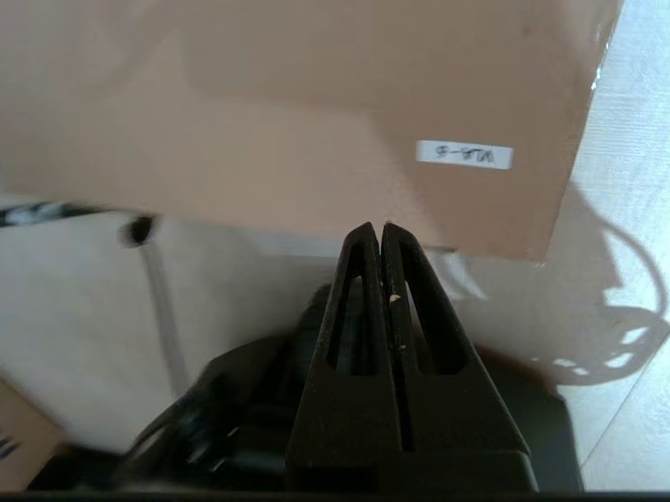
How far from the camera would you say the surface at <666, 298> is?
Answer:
The surface at <666, 298> lies at roughly 0.418 meters from the camera.
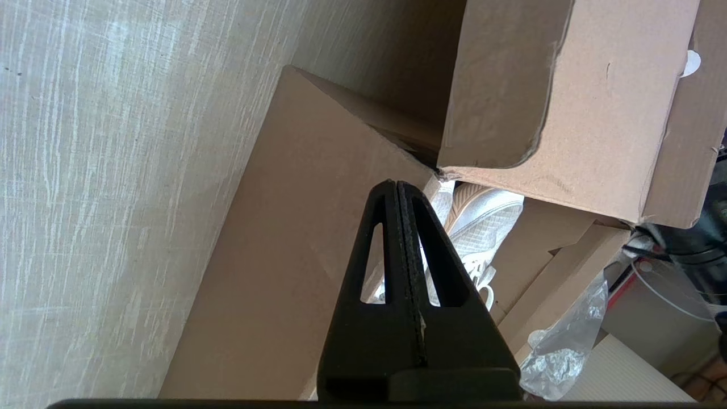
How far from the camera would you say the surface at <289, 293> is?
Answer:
The surface at <289, 293> lies at roughly 0.193 meters from the camera.
